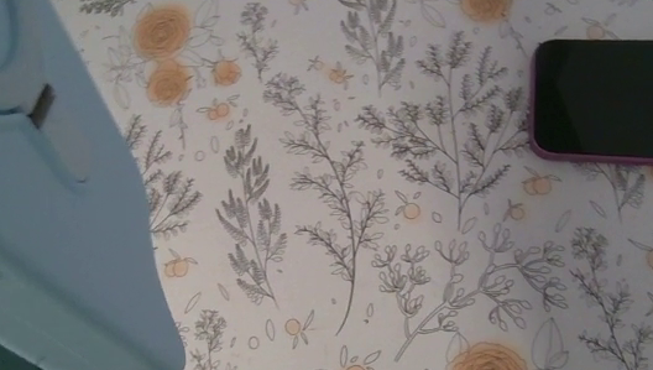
### Tell me which of pixel column 111, row 51 and pixel column 601, row 361 sits nearer to the lens.
Pixel column 601, row 361 sits closer.

### Distance of pixel column 325, row 111 from the lens? In mm, please.
It's roughly 320mm from the lens.

### Tell me how far into the scene pixel column 282, row 157 sits, measured from the camera. In mm, please.
313mm or so.

